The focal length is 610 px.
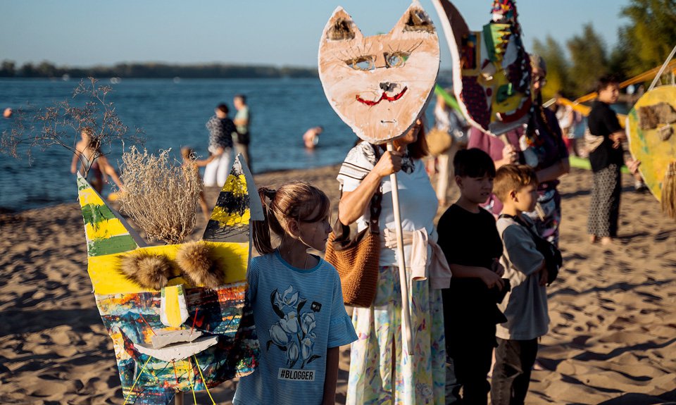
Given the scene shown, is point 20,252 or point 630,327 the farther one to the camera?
point 20,252

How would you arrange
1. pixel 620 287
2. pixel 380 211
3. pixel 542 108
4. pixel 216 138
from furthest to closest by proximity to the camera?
pixel 216 138 → pixel 620 287 → pixel 542 108 → pixel 380 211

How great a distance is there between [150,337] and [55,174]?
651 inches

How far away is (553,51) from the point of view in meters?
45.7

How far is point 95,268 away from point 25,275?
5363mm

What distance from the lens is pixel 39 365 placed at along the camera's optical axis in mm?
4215

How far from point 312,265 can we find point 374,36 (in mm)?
1050

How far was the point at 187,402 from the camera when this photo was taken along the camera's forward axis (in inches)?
145

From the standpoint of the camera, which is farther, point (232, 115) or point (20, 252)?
point (232, 115)

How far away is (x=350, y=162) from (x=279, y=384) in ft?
3.56

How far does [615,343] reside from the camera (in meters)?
4.48

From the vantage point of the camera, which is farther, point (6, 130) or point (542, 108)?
point (542, 108)

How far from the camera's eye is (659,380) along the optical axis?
3.82m

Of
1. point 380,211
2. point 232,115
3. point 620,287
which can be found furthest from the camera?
point 232,115

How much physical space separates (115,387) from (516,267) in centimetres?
261

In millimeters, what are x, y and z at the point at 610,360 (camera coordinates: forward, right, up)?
(4188, 1888, -1096)

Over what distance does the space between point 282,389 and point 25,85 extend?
61282 millimetres

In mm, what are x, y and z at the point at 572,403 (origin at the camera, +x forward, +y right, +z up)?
(3594, 1394, -1196)

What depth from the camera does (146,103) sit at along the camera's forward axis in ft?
179

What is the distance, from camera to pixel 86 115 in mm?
1849

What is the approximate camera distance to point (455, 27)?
3.26 meters

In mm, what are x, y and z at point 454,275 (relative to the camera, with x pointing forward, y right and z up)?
(3002, 578, -363)

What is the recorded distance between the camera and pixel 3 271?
6.54 meters
